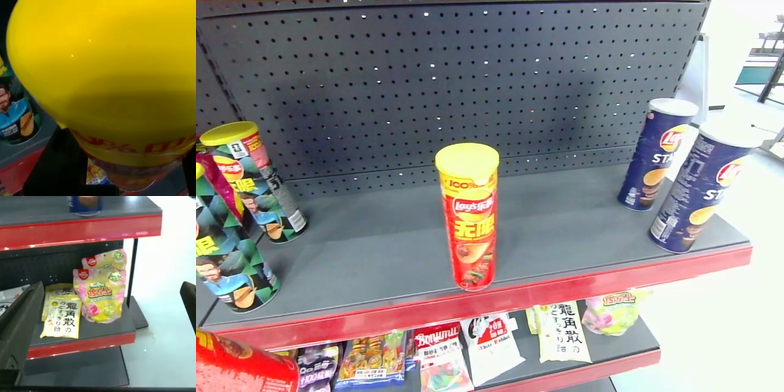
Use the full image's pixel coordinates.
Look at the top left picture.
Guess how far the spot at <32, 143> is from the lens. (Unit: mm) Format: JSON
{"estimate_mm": 292}
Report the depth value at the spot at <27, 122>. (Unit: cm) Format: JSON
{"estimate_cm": 27.7}
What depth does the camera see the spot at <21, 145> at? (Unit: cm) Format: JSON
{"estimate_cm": 29.1}
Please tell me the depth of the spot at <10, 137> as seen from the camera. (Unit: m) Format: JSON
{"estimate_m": 0.277}
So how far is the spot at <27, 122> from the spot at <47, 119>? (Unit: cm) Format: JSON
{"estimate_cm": 4.6}
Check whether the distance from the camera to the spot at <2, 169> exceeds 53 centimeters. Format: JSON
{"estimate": false}
